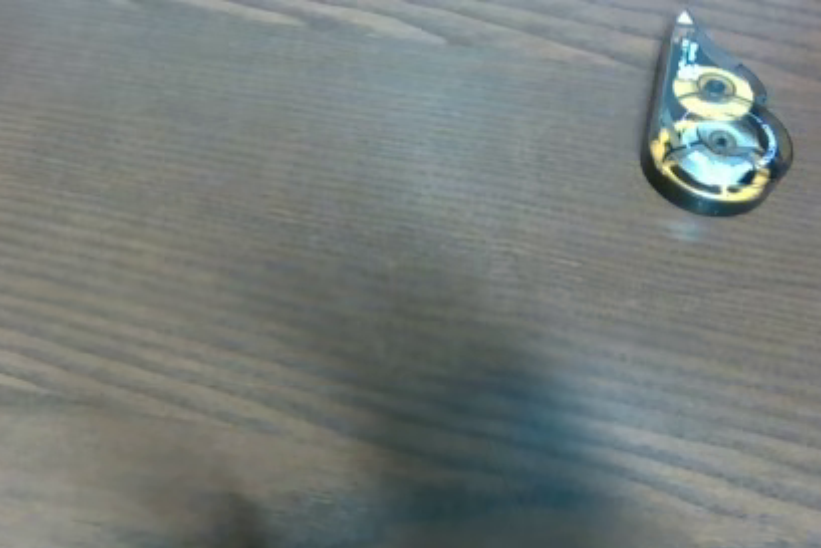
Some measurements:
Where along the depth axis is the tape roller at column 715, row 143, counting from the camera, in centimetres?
22.5

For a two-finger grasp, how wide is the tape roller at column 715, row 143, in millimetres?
57

